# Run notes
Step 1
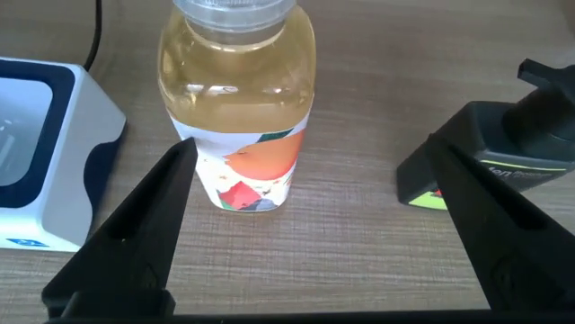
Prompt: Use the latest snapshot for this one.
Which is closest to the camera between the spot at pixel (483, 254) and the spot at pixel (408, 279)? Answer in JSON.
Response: {"result": "spot at pixel (483, 254)"}

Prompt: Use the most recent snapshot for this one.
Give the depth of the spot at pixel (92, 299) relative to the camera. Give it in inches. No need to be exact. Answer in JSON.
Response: {"result_in": 2}

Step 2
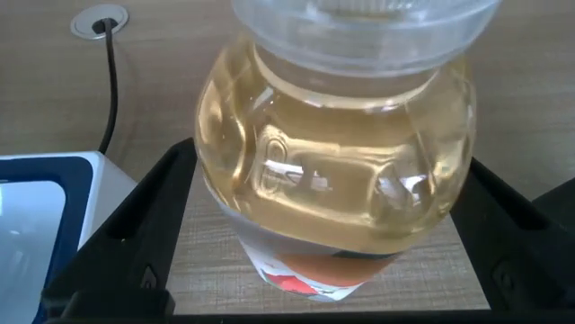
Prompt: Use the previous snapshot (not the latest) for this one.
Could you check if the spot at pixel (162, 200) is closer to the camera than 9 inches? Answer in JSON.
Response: {"result": true}

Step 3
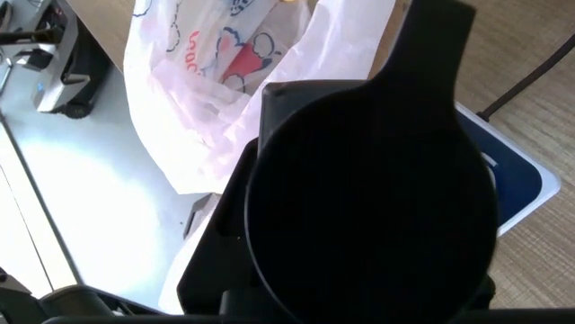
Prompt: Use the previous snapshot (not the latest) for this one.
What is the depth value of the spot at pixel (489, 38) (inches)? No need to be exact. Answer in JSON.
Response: {"result_in": 11}

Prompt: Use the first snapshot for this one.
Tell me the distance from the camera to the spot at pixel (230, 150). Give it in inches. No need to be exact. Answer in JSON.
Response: {"result_in": 5}

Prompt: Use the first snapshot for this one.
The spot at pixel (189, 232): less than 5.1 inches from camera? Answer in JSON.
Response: {"result": false}

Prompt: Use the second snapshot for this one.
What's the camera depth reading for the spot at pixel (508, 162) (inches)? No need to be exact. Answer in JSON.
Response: {"result_in": 8}

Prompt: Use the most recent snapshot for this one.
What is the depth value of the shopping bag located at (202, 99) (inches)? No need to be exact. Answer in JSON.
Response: {"result_in": 11}

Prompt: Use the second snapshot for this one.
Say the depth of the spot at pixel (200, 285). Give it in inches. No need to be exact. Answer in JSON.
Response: {"result_in": 7}

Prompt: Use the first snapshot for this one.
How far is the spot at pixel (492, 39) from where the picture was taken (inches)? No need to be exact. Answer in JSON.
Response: {"result_in": 13}

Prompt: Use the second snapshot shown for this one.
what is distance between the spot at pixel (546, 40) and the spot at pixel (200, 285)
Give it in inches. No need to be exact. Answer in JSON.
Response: {"result_in": 14}

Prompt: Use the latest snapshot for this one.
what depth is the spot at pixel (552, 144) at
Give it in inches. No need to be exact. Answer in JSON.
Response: {"result_in": 7}

